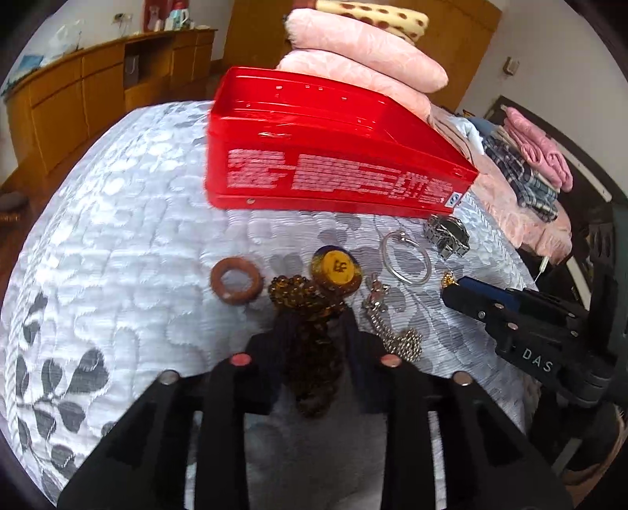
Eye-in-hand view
Which of the spot at (343,223) and the spot at (167,360) is the camera farther from?
The spot at (343,223)
how much farther is the spot at (455,115) compared to the spot at (304,95)
Around 62.3 inches
What is the distance between the camera and the spot at (481,83)?
Around 77.3 inches
Between the spot at (350,338) and the spot at (453,165), which is further from where the shot was taken?
The spot at (453,165)
Work out how far the spot at (304,95) is from the spot at (455,115).
Around 98.2 inches
How much distance lies between the spot at (453,165) and the spot at (350,338), point to point?
Around 6.9 inches
